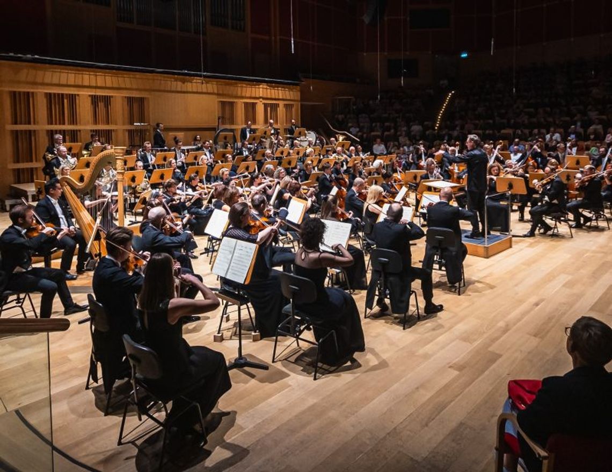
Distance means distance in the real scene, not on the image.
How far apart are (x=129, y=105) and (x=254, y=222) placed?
32.9 feet

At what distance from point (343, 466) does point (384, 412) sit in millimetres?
703

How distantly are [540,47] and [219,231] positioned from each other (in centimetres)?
1916

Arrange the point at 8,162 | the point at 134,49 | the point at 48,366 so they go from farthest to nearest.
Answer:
1. the point at 134,49
2. the point at 8,162
3. the point at 48,366

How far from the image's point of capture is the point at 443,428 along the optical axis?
3.79 m

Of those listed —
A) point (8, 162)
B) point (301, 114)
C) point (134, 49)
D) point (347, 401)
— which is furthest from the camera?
point (301, 114)

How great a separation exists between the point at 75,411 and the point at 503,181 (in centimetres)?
807

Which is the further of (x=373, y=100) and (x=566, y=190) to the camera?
(x=373, y=100)

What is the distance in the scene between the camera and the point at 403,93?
21531 mm

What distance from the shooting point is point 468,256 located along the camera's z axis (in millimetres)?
8492

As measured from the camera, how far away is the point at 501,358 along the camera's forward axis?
193 inches

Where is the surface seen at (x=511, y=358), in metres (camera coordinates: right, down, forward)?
(1.75, 1.04, 4.90)

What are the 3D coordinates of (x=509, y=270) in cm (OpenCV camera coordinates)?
(270, 46, 762)

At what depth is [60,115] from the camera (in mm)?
13406

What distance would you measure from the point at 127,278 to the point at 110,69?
11408 millimetres

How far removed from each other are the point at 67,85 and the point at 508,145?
11603 millimetres

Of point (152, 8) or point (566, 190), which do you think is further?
point (152, 8)

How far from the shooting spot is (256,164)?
45.4ft

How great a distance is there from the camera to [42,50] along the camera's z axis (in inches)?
559

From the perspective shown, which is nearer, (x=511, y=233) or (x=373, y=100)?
(x=511, y=233)

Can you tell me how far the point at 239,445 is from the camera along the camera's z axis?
11.9 feet

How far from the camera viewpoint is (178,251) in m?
7.07

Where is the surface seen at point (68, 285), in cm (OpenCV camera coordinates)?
(-293, 61, 711)
